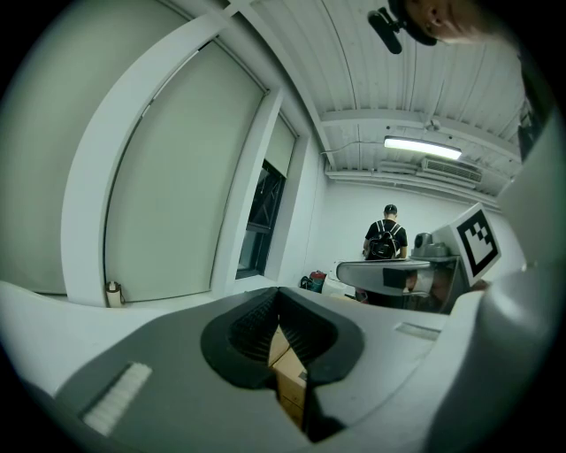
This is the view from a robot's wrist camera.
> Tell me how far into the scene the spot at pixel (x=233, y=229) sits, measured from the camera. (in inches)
39.5 inches.
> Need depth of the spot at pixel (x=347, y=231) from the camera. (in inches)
107.9 inches.
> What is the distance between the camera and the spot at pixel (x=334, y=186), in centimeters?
298.1 centimeters.
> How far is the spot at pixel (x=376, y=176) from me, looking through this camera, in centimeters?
224.8 centimeters.
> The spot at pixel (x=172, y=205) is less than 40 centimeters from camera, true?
No.
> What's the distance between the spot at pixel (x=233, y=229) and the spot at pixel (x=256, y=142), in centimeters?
76.7 centimeters.
